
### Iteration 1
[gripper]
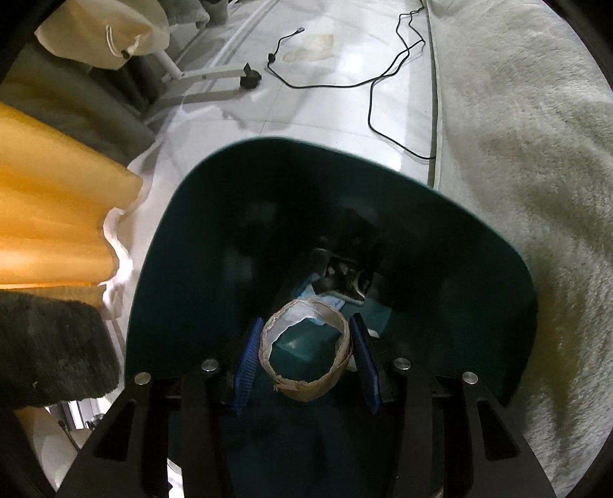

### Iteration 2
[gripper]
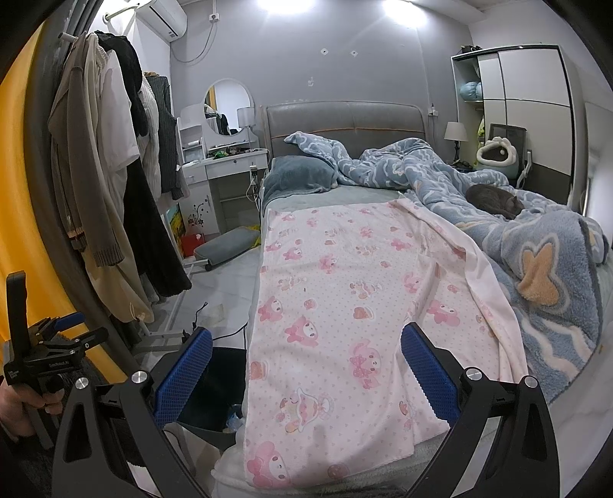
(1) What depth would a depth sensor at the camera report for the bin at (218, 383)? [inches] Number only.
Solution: 22.3
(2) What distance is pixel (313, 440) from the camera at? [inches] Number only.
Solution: 7.4
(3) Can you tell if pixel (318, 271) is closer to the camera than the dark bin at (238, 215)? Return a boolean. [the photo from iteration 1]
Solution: false
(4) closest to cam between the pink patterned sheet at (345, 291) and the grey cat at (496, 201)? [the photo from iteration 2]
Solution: pink patterned sheet
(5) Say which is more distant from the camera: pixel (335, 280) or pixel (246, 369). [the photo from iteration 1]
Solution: pixel (335, 280)
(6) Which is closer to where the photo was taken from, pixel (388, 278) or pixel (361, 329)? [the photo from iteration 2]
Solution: pixel (361, 329)
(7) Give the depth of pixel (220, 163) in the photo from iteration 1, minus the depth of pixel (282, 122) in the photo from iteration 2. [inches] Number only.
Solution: -61.4
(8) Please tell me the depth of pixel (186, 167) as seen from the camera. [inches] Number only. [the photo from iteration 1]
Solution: 16.9
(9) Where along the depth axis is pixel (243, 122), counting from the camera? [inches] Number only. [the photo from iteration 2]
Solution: 62.4
